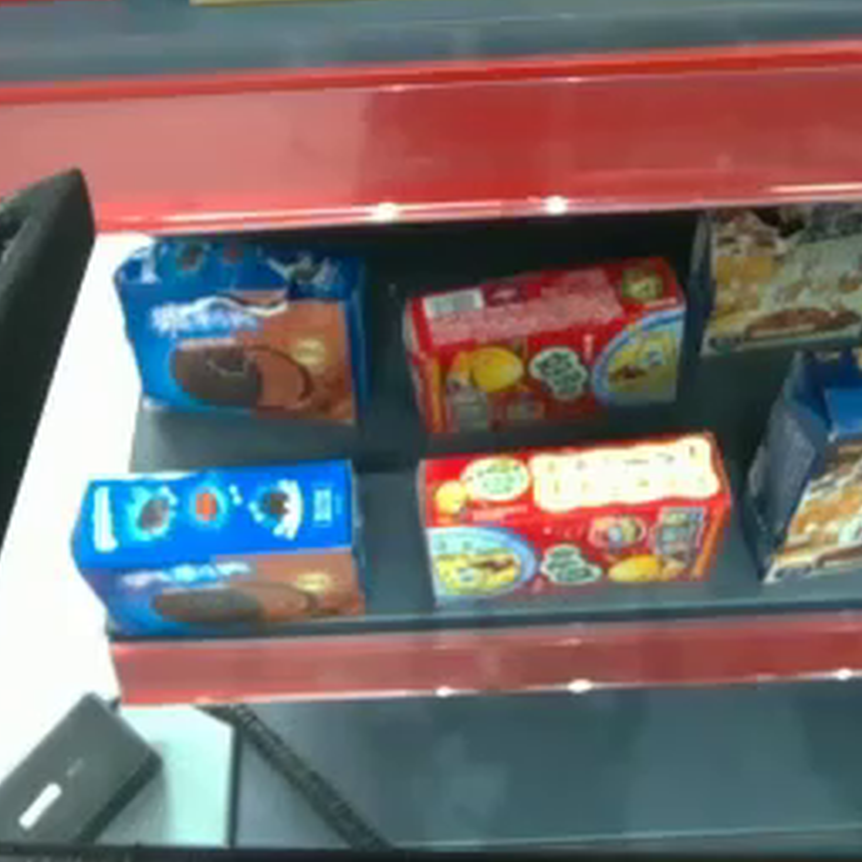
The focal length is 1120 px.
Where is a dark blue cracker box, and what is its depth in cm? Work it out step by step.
Pixel: (211, 545)
Opposite edges: (75, 561), (355, 540)
Size in pixels = √((355 - 75)² + (561 - 540)²) = 281 px
Real size ≈ 11.7 cm
Distance from the camera = focal length · real size / size in pixels = 1120 · 11.7 / 281 = 46.6 cm
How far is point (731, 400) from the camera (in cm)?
53.2
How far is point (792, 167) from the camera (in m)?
0.225
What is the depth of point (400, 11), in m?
0.221
